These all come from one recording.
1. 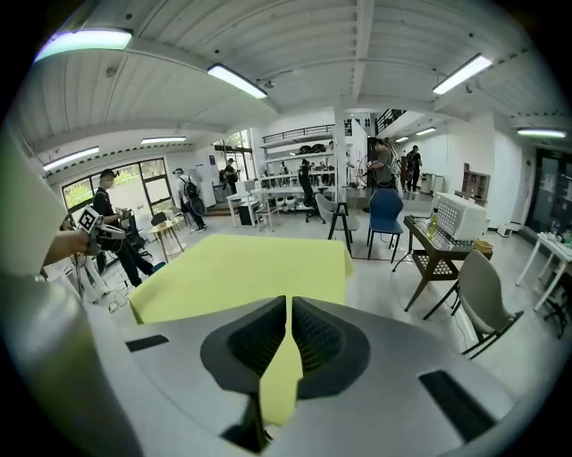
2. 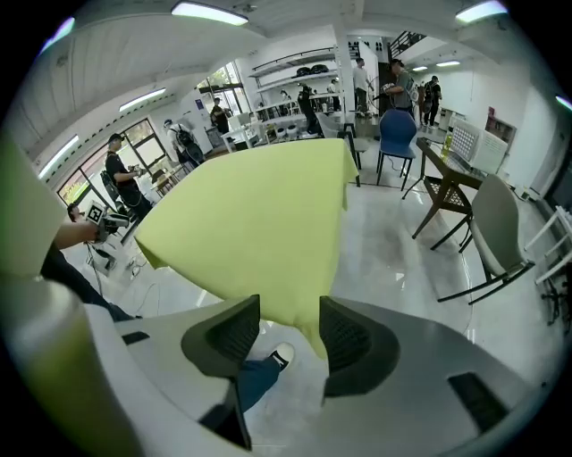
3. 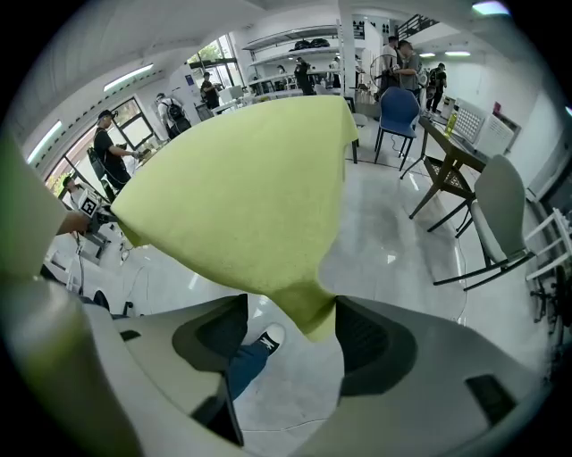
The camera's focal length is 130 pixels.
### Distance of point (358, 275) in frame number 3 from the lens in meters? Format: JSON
{"estimate_m": 0.91}

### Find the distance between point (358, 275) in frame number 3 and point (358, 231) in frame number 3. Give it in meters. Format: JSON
{"estimate_m": 0.38}

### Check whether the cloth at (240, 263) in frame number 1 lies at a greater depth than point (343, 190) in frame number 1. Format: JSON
{"estimate": false}

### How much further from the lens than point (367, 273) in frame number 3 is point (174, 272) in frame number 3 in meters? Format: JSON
{"estimate_m": 0.34}

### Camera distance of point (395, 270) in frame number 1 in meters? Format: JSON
{"estimate_m": 1.51}

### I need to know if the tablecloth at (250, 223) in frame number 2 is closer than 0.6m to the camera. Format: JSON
{"estimate": true}

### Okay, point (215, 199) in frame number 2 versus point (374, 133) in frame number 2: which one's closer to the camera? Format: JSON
{"estimate": "point (215, 199) in frame number 2"}

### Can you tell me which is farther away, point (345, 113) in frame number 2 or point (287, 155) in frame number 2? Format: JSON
{"estimate": "point (345, 113) in frame number 2"}

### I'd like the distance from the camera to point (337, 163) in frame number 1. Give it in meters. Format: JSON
{"estimate_m": 3.37}

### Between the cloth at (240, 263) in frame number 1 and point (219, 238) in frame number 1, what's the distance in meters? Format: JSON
{"estimate_m": 0.38}

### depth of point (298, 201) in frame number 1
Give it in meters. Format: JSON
{"estimate_m": 4.16}

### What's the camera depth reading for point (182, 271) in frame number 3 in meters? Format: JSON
{"estimate_m": 1.23}

